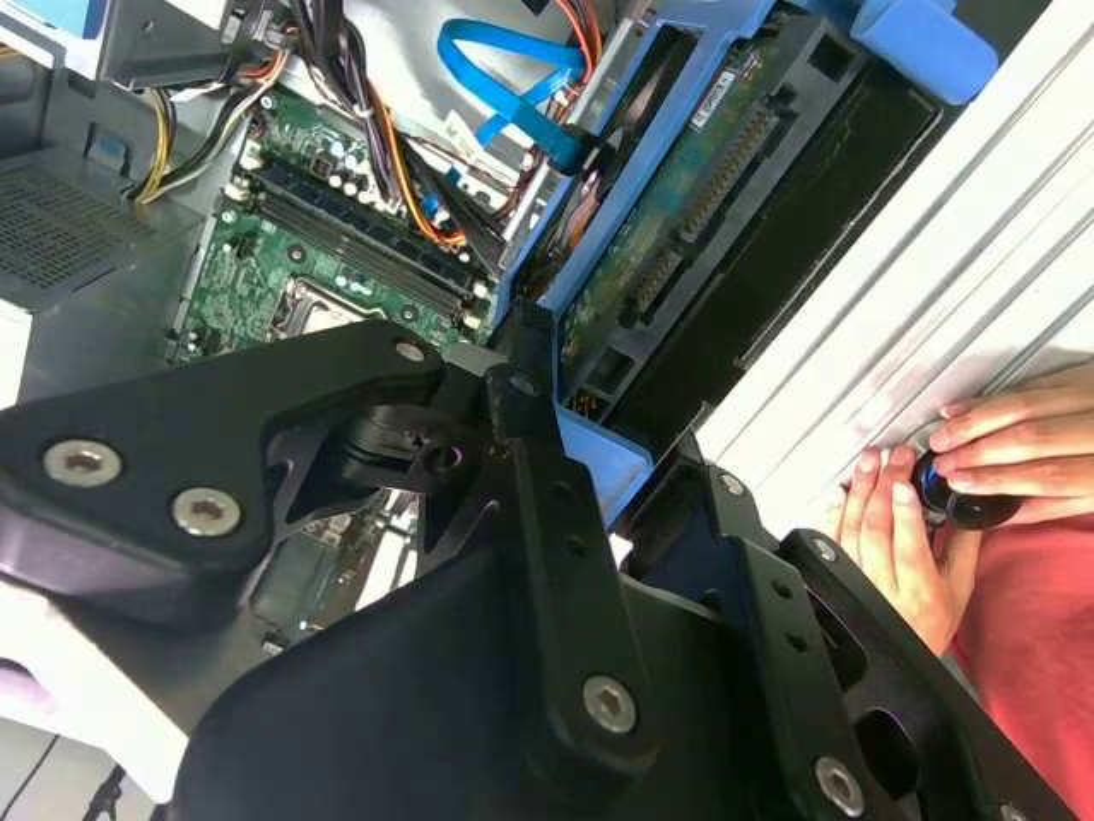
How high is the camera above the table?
Around 16.1 inches
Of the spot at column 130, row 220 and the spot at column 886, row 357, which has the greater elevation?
The spot at column 130, row 220
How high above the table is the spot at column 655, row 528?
Around 11.9 inches
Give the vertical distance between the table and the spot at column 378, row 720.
Around 14.6 inches
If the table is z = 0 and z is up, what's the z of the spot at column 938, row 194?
Around 0.0 inches
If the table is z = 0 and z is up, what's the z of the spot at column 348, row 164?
Around 0.8 inches
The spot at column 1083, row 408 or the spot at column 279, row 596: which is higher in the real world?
The spot at column 279, row 596
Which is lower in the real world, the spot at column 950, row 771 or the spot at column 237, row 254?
The spot at column 237, row 254
